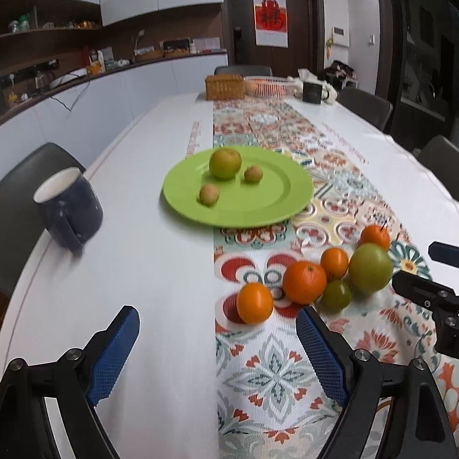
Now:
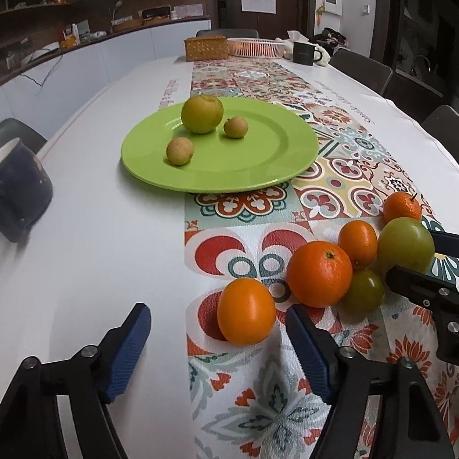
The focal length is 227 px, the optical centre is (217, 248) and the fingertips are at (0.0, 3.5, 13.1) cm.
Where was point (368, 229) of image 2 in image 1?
[342, 253]
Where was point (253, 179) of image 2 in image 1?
[262, 218]
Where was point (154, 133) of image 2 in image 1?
[187, 176]
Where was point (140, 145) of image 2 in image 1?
[177, 185]
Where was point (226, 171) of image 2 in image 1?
[243, 211]
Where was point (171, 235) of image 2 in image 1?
[203, 255]
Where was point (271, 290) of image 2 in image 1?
[272, 292]
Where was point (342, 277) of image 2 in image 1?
[318, 284]
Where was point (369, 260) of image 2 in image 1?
[341, 274]
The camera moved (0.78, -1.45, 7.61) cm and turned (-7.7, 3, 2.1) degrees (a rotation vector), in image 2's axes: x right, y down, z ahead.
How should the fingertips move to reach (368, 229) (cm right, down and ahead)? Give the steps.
Same point in image 1: (342, 253)
Lens distortion: too large to triangulate
Depth ~ 13.3 cm
Right of the camera ~ 10.6 cm
Down from the camera ~ -1.3 cm
Offset = (right, down, depth) - fingertips = (10.6, -1.3, 13.3) - (0.0, 3.5, 13.1) = (10.6, -4.8, 0.2) cm
Is that point where the fingertips would close? no
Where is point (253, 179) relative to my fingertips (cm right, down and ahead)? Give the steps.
Same point in image 1: (262, 218)
Lens distortion: small
Corrected for the turn = (262, 218) rotated by (7.7, -3, -2.1) degrees = (249, 185)
Parallax in y = 185 - 179 = 6 px, too small to triangulate
Depth ~ 17.5 cm
Right of the camera ~ 2.8 cm
Down from the camera ~ -5.5 cm
Offset = (right, down, depth) - fingertips = (2.8, -5.5, 17.5) - (0.0, 3.5, 13.1) = (2.8, -9.0, 4.4) cm
Is that point where the fingertips would close? no
